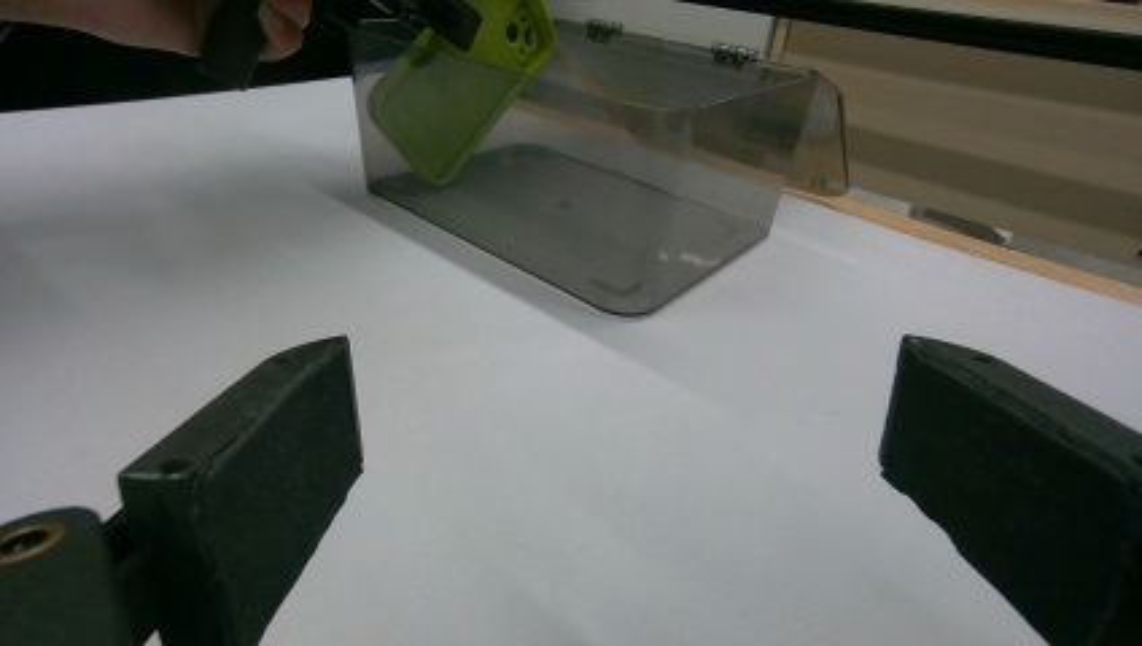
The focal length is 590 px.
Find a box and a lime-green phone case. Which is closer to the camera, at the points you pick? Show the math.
Box: at (612, 184), depth: about 24.6 cm
Lime-green phone case: at (443, 98), depth: about 29.5 cm
Comparison: 24.6 < 29.5
Closer: box
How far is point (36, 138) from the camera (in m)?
0.42
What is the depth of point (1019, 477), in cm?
7.1
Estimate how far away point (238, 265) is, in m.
0.29
